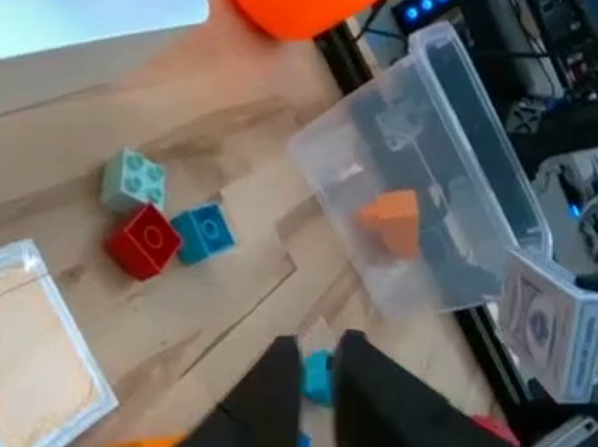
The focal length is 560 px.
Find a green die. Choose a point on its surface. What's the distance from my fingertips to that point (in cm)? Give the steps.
Where the fingertips would meet: at (313, 357), depth ~ 11.0 cm
Green die: at (136, 177), depth ~ 32.7 cm
Ahead = object depth - fingertip depth = 32.7 - 11.0 = 21.7 cm
Right of the fingertips ~ -8.3 cm
Down from the fingertips ~ -6.6 cm
Distance = sqrt(ahead**2 + right**2 + down**2) = sqrt(21.7**2 + (-8.3)**2 + (-6.6)**2) = 24.2 cm
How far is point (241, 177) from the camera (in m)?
0.453
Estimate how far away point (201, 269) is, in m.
0.379
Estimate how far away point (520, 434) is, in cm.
73.2
